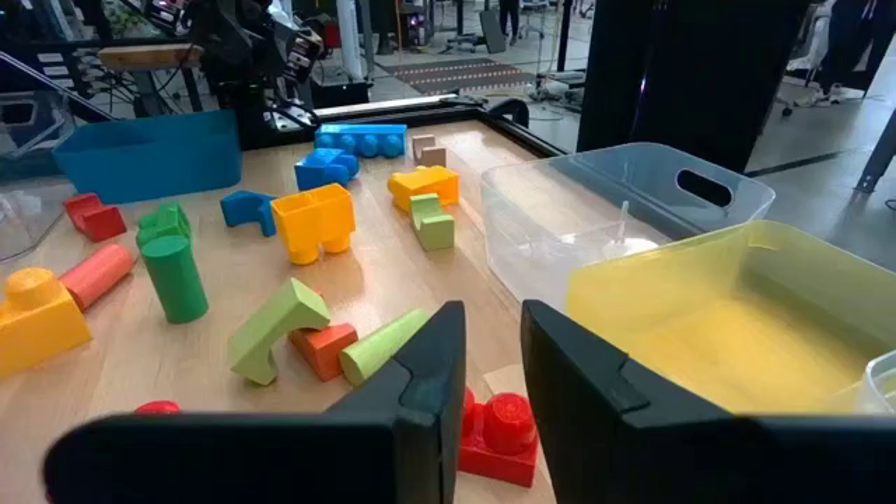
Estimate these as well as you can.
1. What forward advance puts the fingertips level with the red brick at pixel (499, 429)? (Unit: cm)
8.3 cm
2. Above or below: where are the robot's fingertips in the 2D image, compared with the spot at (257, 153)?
below
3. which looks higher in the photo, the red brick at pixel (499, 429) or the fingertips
the fingertips
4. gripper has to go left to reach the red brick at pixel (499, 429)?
no
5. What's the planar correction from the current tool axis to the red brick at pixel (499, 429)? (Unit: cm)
1.4 cm to the right and 10.4 cm down
